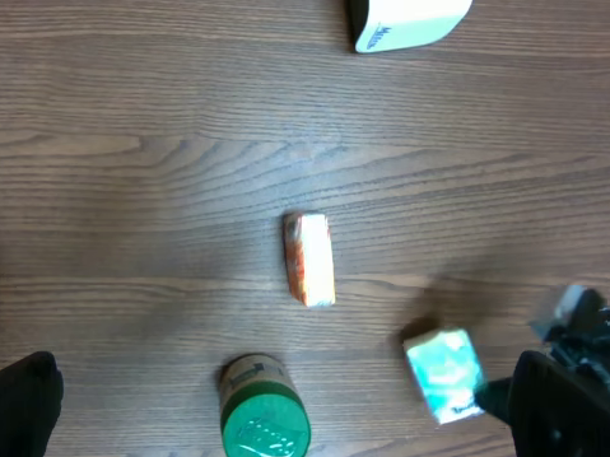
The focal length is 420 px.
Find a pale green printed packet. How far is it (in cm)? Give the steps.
Location: (441, 351)
Opposite edges: (433, 331), (463, 418)
Span in pixels = sqrt((463 - 433)^2 + (418 - 331)^2) = 92 px
True span: about 7.7 cm
Distance = focal length * true span / span in pixels = 420 * 7.7 / 92 = 35.2 cm
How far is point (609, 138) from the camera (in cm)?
41.4
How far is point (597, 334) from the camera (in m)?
0.249
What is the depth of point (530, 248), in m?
0.410
